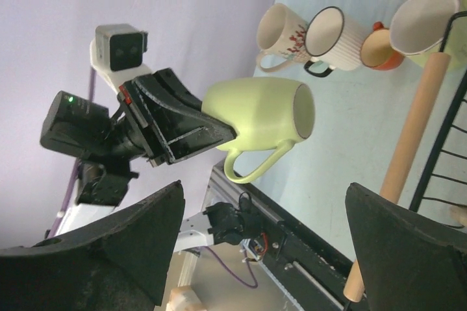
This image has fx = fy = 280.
Q1. Suppose a sound pulse were emitted from the camera. Which would it hit later, the mug located at <264, 104> or the white black-rimmed cup located at <336, 34>?
A1. the white black-rimmed cup

Q2. To narrow the gap between the mug located at <264, 104> and the white black-rimmed cup located at <336, 34> by nudging only the white black-rimmed cup located at <336, 34>, which side of the white black-rimmed cup located at <336, 34> do you touch, left or right, in the camera's view?
A2. right

Q3. Was the camera aimed too far left to have the white black-rimmed cup located at <336, 34> centred?
A3. yes

Q4. Would a camera move just long enough to touch the mug located at <264, 104> be too short to touch the white black-rimmed cup located at <336, 34>?
A4. yes

